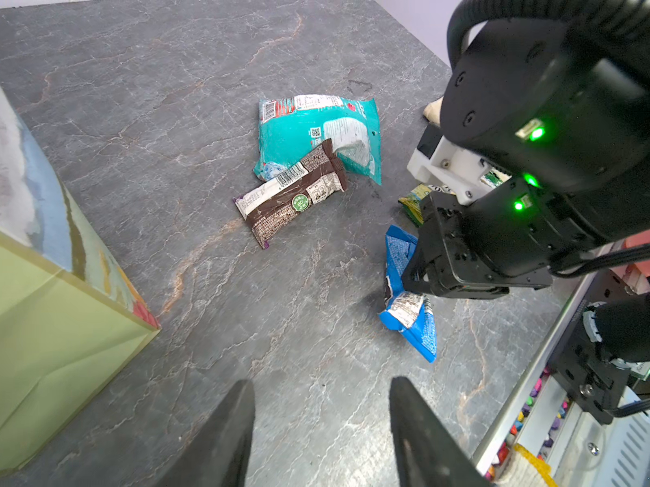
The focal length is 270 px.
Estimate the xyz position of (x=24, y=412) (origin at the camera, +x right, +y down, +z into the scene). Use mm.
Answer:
(-166, 87, 148)

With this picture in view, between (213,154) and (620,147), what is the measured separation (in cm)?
33.1

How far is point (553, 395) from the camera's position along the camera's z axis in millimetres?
299

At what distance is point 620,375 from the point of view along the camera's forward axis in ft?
1.040

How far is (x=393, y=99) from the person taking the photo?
0.455 meters

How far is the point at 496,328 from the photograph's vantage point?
31.2 cm

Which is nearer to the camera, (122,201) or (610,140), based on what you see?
(610,140)

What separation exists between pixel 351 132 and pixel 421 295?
17.9 centimetres

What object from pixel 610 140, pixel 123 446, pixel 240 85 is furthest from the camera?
pixel 240 85

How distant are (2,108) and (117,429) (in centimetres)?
20.0

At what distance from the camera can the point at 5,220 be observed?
93mm

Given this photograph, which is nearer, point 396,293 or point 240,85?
point 396,293

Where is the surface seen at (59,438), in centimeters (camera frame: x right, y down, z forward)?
(-18.5, 12.7, 18.7)

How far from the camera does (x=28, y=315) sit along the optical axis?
0.114 metres

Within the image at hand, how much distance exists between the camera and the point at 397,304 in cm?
25.3

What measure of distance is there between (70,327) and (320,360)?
18.0 cm

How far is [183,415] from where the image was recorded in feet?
0.687
